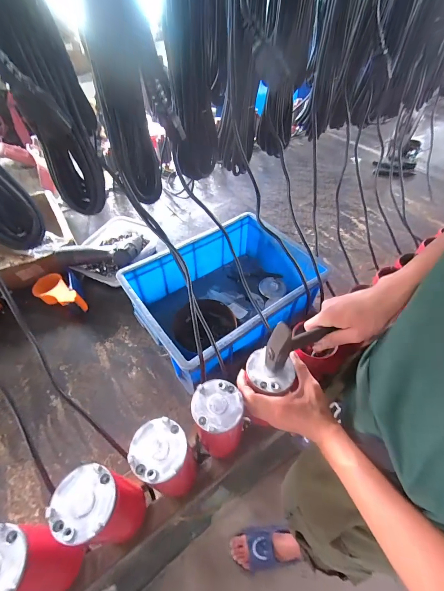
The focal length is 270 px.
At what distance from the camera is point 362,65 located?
0.587m

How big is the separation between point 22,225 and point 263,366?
0.396 meters

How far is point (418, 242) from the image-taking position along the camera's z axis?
884 millimetres

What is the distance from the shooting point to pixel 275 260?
2.533 ft

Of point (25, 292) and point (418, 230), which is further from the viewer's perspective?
point (418, 230)

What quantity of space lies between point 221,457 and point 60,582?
27.0 centimetres

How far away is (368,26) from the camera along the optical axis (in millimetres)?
508

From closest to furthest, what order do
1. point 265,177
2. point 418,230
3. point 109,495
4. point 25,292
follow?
point 109,495 → point 25,292 → point 418,230 → point 265,177

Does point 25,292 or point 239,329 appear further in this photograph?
point 25,292

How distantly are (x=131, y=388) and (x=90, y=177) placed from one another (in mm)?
427

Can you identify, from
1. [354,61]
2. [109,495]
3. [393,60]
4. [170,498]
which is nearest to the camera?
[109,495]

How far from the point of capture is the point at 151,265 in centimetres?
65.1

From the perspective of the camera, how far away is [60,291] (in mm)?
697

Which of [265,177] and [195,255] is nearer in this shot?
[195,255]

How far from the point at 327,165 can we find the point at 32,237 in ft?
4.230

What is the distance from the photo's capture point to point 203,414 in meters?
0.387

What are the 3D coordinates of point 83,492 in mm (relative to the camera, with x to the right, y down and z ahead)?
(-170, 242, 332)

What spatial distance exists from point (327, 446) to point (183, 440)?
199 mm

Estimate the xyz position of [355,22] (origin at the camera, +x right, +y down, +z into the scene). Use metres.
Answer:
(0.241, -0.491, 0.487)

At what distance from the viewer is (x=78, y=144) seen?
1.151 ft

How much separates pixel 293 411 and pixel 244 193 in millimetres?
944

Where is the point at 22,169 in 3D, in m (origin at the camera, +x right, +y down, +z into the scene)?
(-0.631, -0.400, 0.858)

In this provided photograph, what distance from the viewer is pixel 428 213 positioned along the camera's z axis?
101.3 cm
